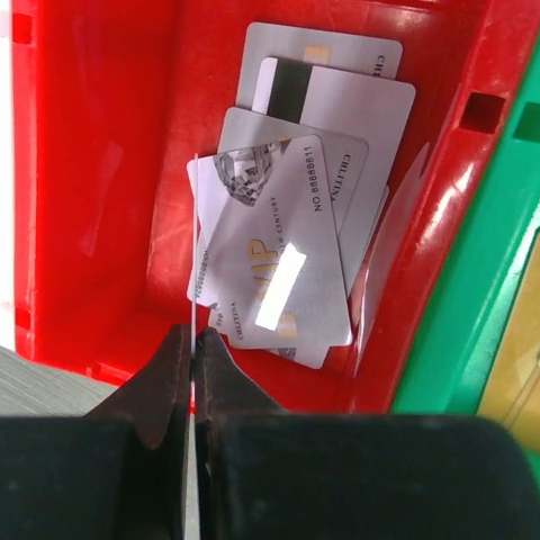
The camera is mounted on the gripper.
Would the gripper have to move left or right to meet the red bin at (90, 169)?
left

gripper pushed 8 cm where it points... still short of the red bin at (90, 169)?
No

